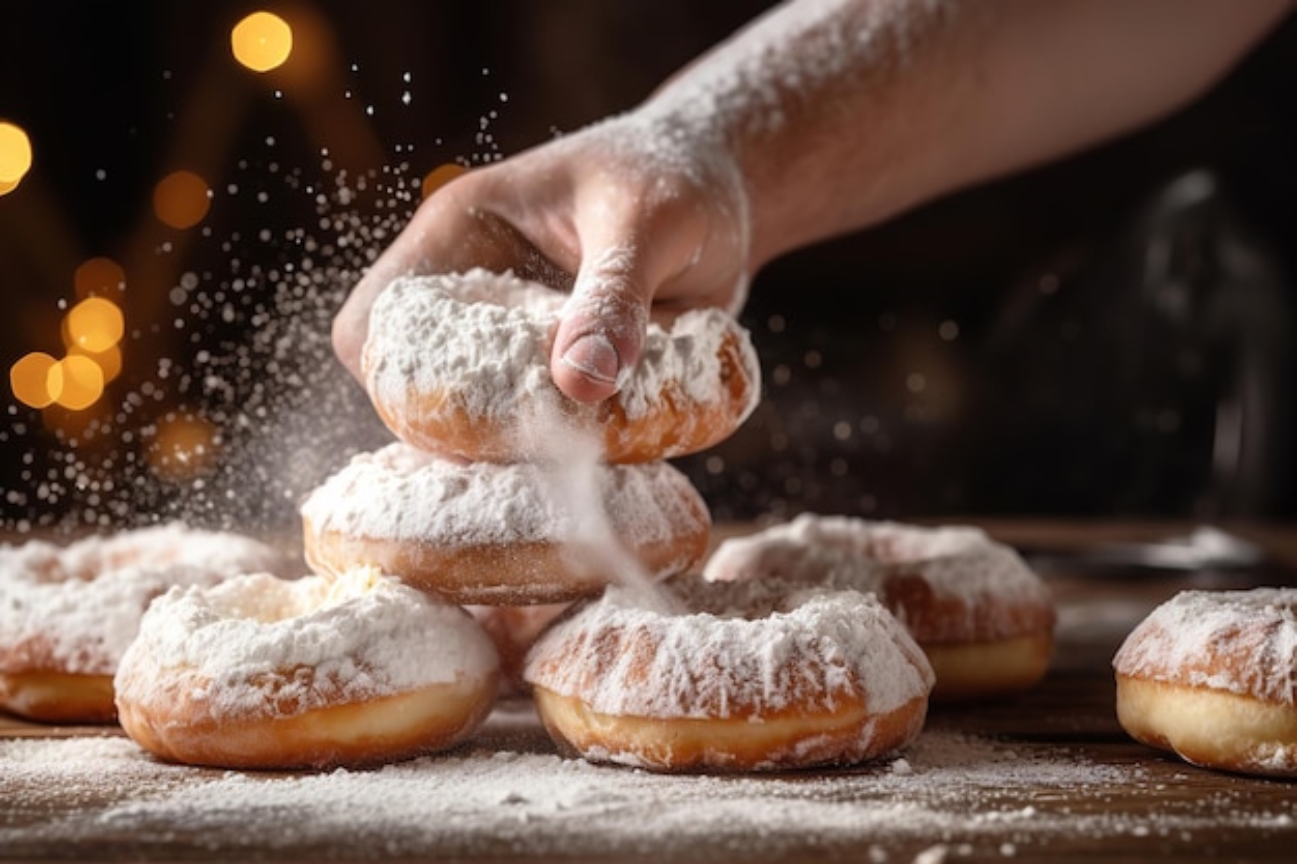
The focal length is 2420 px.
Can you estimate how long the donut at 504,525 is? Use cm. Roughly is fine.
9 centimetres

